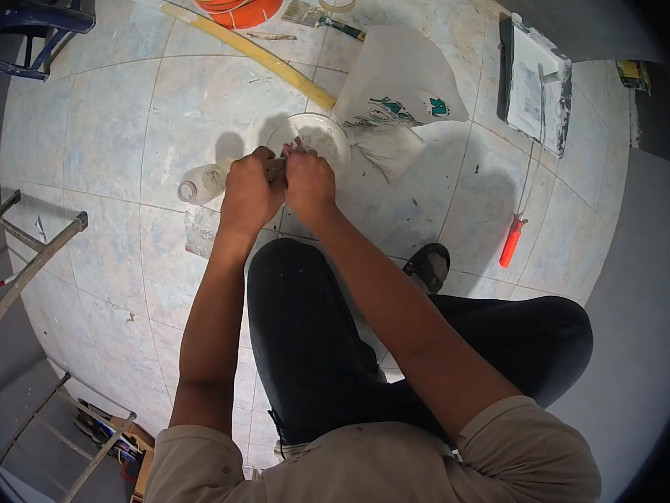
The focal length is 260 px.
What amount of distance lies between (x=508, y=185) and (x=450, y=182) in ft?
0.66

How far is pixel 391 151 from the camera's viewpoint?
501mm

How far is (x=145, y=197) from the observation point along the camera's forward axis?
0.52 metres

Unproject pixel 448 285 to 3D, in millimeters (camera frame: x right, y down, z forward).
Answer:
(326, 98, 682)

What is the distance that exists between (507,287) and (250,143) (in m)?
0.86

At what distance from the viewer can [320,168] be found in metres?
0.39

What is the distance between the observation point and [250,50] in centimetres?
39.7

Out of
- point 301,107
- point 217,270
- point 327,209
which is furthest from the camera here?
point 301,107

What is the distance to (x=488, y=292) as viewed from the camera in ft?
2.31

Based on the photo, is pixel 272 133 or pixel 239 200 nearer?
pixel 239 200

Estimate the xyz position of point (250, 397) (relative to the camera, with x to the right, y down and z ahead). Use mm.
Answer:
(-314, 565, 833)

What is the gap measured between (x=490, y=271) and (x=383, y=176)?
455 millimetres

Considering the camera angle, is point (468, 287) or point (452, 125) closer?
point (452, 125)

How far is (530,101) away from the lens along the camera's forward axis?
0.46 meters

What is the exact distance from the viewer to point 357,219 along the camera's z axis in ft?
1.95

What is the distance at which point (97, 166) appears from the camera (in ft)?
1.50

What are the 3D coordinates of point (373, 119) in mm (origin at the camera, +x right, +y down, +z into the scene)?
(78, -250, 440)

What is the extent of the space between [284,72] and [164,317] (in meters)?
0.77

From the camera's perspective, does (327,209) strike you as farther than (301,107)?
No

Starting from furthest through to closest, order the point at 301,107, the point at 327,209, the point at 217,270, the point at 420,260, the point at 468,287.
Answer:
1. the point at 468,287
2. the point at 420,260
3. the point at 301,107
4. the point at 327,209
5. the point at 217,270

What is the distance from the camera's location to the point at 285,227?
22.95 inches

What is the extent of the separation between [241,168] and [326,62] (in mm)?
343

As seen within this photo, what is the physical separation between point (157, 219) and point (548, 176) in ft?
3.79
